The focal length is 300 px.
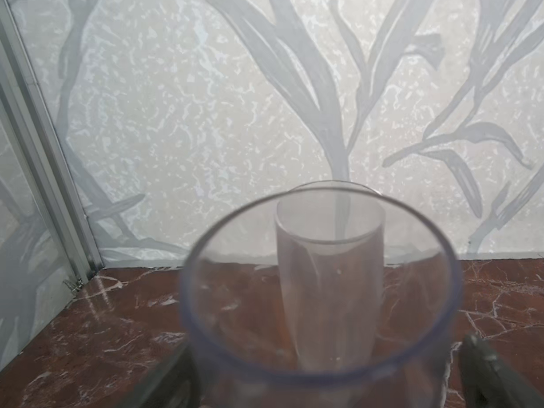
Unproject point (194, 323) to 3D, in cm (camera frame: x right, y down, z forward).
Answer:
(-2.6, 3.9, 11.7)

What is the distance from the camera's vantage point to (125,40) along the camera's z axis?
0.39 m

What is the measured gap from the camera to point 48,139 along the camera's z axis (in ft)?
1.47

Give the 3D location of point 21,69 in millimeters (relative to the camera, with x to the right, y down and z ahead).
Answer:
(-288, -151, 410)

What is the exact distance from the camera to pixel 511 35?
29.9 centimetres

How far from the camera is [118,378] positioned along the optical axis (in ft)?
1.10

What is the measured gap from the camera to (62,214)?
474 millimetres

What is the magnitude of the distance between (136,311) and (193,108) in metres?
0.24

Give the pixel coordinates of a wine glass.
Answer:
(322, 284)

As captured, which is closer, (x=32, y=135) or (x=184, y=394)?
(x=184, y=394)

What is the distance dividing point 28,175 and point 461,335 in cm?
55.5

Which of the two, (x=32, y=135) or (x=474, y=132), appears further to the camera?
(x=32, y=135)

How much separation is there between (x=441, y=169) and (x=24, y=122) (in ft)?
1.76

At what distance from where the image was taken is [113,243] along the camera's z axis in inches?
20.68

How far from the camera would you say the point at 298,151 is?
1.349ft

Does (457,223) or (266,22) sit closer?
(266,22)

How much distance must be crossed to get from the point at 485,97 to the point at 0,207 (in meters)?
0.61

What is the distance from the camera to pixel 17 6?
391 millimetres
